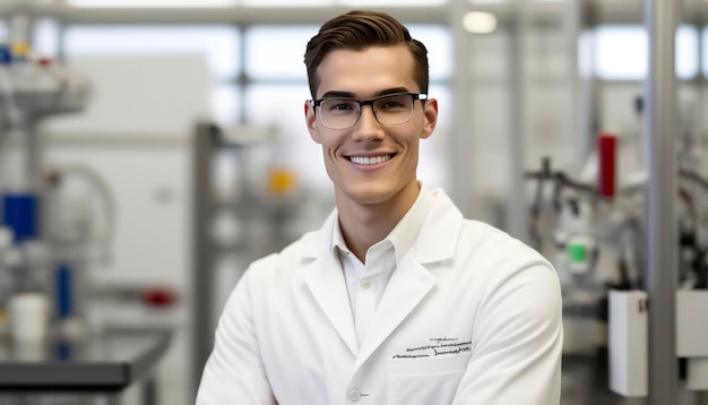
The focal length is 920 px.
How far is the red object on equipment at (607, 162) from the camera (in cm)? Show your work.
Edge pixels: (607, 133), (607, 197)
True size ≈ 13.2 cm
Size in the image = 197 - 133 = 64 px
Distance = focal length × true size / size in the image = 920 × 13.2 / 64 = 189.8 cm
